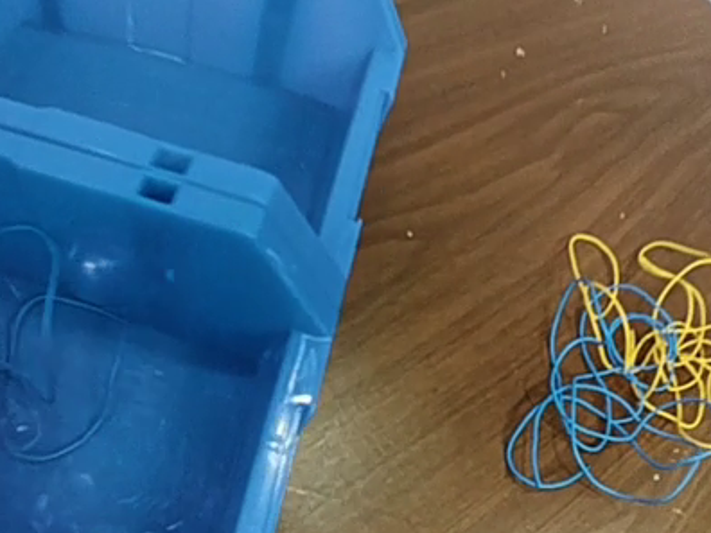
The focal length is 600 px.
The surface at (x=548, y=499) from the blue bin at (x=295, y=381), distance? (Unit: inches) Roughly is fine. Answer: 6 inches.
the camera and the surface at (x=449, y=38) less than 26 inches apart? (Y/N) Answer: Y.
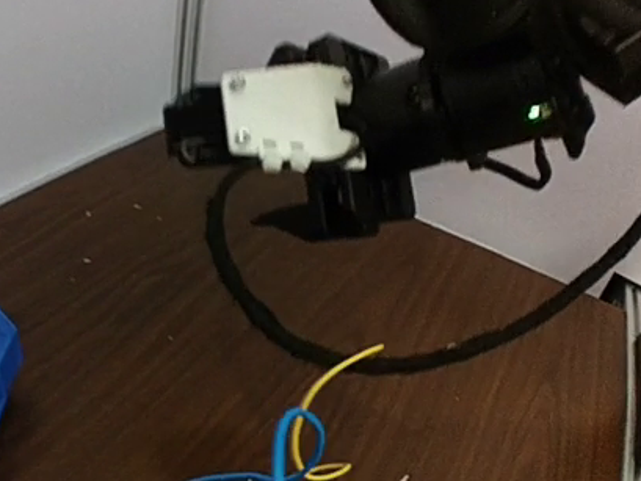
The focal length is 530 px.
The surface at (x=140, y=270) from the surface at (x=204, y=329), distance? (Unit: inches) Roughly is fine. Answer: 4 inches.
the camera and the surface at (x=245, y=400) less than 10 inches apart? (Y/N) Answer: N.
